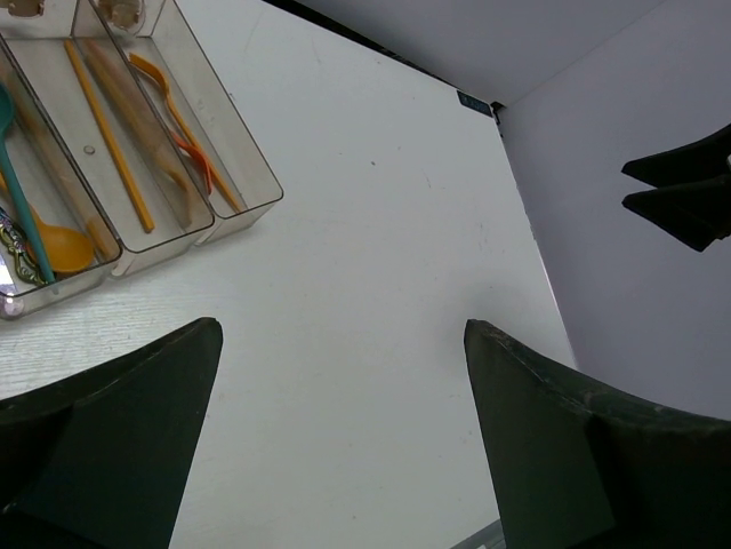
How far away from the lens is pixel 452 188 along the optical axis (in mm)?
726

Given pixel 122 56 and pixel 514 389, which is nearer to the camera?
pixel 514 389

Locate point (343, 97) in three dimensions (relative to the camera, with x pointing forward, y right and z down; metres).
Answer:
(0.623, -0.019, -0.252)

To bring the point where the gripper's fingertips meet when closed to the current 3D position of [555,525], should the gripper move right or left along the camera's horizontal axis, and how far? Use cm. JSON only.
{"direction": "right", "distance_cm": 4.2}

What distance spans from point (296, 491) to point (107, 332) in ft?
0.695

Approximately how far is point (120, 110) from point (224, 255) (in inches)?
6.37

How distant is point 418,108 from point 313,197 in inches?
12.51

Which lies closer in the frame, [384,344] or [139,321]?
[139,321]

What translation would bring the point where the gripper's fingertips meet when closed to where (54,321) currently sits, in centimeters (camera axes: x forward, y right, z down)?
(18.0, -21.9, 1.5)

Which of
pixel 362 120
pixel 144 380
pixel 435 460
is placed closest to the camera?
pixel 144 380

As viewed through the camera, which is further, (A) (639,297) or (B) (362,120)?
(A) (639,297)

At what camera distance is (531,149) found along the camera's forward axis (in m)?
0.923

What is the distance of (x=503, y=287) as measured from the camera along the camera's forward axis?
2.368 feet

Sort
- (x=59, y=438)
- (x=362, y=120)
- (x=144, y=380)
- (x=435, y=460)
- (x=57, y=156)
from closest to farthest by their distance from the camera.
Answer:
(x=59, y=438)
(x=144, y=380)
(x=57, y=156)
(x=435, y=460)
(x=362, y=120)

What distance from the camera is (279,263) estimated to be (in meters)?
0.470

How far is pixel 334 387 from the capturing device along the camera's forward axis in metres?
0.463

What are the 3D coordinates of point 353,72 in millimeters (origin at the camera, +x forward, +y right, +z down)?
(658, -5, -304)

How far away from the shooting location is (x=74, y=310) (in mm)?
340

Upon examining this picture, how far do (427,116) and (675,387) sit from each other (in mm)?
612

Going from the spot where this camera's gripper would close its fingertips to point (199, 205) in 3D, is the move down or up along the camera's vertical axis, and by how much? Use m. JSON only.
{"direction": "up", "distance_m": 0.080}

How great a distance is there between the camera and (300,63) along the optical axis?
59.2cm

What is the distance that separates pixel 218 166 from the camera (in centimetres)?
46.1

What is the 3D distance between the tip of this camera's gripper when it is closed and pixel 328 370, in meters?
0.326

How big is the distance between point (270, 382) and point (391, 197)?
316 millimetres

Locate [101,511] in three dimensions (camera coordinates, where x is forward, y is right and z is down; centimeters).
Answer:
(8.4, -4.9, 4.4)

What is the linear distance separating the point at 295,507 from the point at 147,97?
37.3cm

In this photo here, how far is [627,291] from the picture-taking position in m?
0.792
